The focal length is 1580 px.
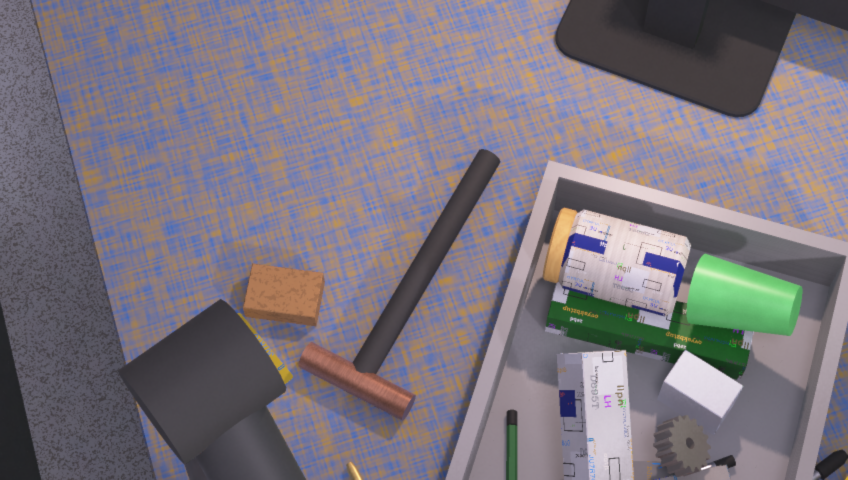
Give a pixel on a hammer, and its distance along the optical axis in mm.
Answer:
(402, 304), 1484 mm

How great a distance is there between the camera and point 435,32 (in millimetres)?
1638

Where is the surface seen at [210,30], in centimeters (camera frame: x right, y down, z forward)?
(-22.2, -21.8, 164.3)

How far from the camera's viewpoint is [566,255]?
1.416m

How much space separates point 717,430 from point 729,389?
0.055 meters

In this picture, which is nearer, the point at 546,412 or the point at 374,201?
the point at 546,412

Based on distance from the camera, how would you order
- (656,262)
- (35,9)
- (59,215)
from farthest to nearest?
(59,215)
(35,9)
(656,262)

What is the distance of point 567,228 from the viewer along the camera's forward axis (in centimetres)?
142.0

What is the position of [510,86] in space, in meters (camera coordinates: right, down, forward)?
(0.088, -0.156, 1.610)

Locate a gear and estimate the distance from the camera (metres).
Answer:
(682, 446), 1.366 metres

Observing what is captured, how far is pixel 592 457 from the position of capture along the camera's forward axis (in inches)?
52.23

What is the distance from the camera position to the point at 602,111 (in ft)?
5.237

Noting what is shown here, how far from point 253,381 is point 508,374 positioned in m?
0.781

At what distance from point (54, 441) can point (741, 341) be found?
1257mm

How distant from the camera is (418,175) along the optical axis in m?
1.569

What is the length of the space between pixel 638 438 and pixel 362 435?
0.831 ft

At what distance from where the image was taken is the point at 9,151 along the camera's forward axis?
8.412 feet

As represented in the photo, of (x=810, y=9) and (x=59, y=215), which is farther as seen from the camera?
(x=59, y=215)

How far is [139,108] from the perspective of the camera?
63.20 inches
